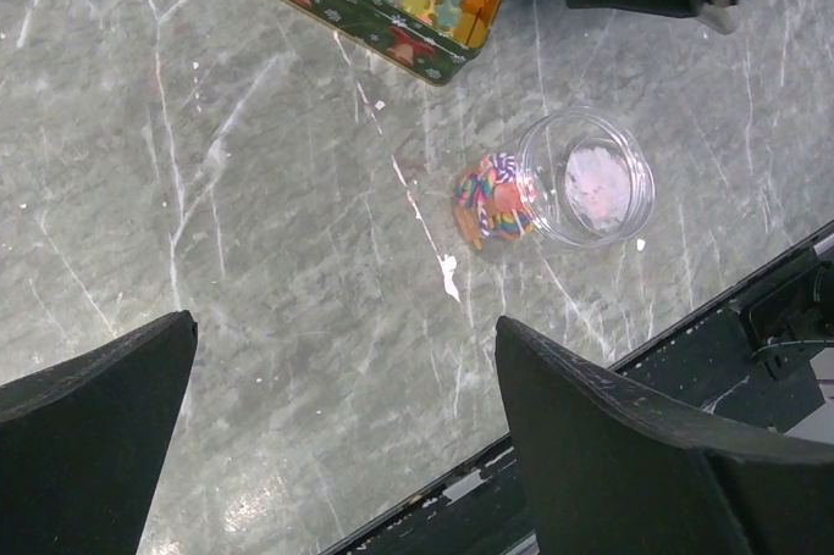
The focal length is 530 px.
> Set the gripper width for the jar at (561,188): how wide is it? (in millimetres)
approximately 99 millimetres
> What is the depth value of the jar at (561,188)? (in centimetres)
approximately 41.4 centimetres
